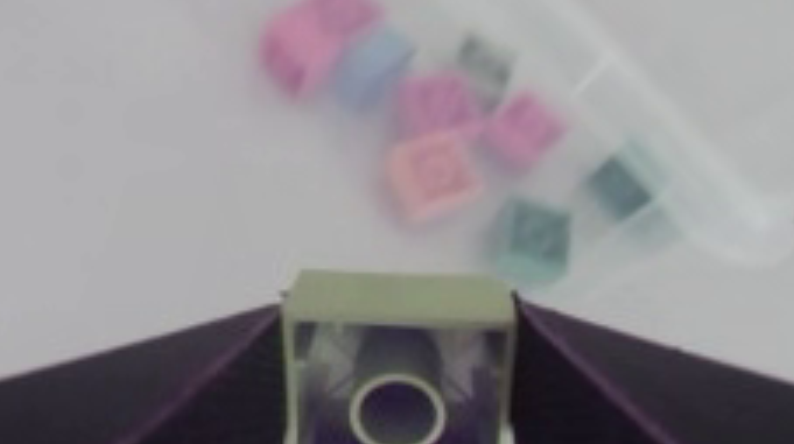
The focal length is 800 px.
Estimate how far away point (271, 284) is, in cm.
32.1
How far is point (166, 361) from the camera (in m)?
0.07
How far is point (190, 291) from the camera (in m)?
0.31
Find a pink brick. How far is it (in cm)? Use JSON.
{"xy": [428, 166], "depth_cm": 35.0}
